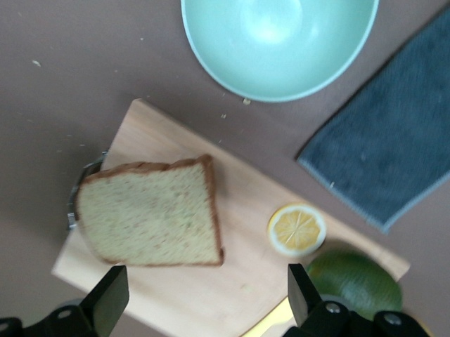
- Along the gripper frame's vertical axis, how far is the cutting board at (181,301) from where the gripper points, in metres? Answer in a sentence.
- For the arm to point straight at the cutting board at (181,301), its up/down shift in the end effector's frame is 0.116 metres down.
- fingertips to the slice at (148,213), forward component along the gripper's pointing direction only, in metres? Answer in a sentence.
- The axial distance from the jaws to the slice at (148,213) is 0.110 metres.
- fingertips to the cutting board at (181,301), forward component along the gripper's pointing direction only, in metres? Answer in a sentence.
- The axial distance from the jaws to the cutting board at (181,301) is 0.147 metres.
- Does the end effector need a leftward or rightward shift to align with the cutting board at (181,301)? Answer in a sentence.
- With respect to the fingers, the cutting board at (181,301) is located on the left.
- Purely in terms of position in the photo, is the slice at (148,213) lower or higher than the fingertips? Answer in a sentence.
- The slice at (148,213) is higher in the photo.
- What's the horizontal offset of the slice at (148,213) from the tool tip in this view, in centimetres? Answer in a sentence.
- Measured left/right from the fingertips, the slice at (148,213) sits 6.7 centimetres left.
